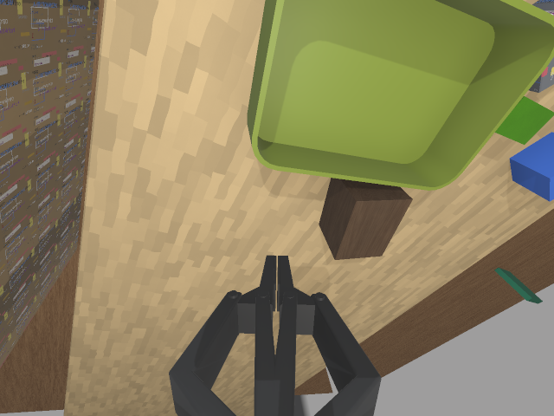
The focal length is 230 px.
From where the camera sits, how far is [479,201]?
1.147ft

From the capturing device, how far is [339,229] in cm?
25.8

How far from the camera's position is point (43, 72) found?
0.624 meters

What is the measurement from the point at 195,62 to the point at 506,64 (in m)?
0.263

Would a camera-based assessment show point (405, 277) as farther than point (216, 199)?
Yes

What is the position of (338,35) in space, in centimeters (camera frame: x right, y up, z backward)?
(4.9, 13.7, -18.7)

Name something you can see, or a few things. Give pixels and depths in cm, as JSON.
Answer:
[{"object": "bin", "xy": [390, 85], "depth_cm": 21.8}, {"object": "block", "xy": [361, 217], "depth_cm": 23.6}]

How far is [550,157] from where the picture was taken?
27.7 centimetres

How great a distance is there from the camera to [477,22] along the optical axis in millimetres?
198

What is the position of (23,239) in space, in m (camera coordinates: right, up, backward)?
(-0.852, -0.106, -0.790)

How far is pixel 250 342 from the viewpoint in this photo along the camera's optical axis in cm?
52.0

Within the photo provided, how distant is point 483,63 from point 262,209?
0.261m

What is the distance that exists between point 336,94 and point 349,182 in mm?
86

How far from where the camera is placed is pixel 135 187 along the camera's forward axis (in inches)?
9.53

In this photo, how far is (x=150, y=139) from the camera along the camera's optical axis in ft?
0.704

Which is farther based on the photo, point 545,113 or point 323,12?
point 545,113

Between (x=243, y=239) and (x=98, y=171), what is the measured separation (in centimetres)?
17.4

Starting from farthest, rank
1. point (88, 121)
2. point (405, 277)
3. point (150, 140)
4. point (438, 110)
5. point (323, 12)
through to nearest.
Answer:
point (88, 121) → point (405, 277) → point (438, 110) → point (150, 140) → point (323, 12)
